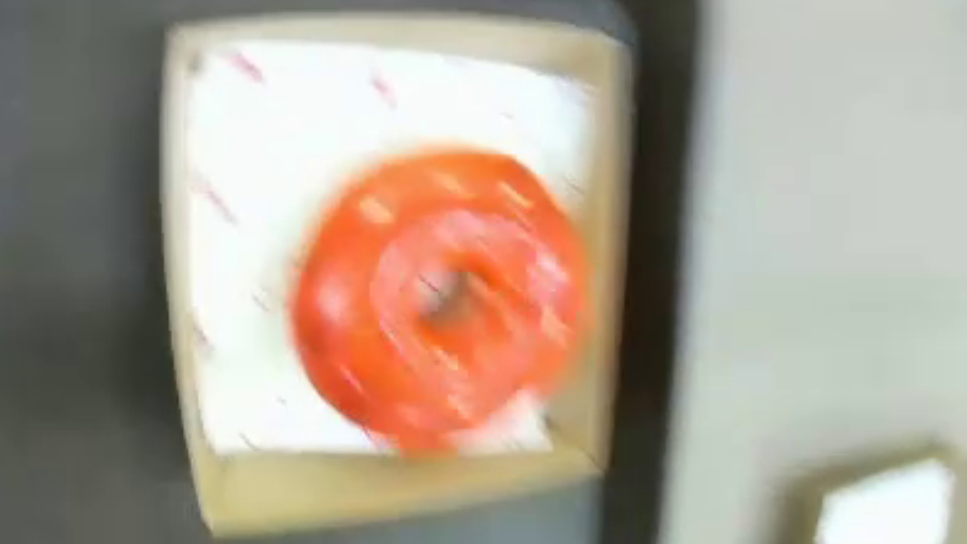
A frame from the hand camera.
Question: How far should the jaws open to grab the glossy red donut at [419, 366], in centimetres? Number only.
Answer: 9.0

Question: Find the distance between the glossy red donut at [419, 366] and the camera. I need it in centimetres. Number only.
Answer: 26.0

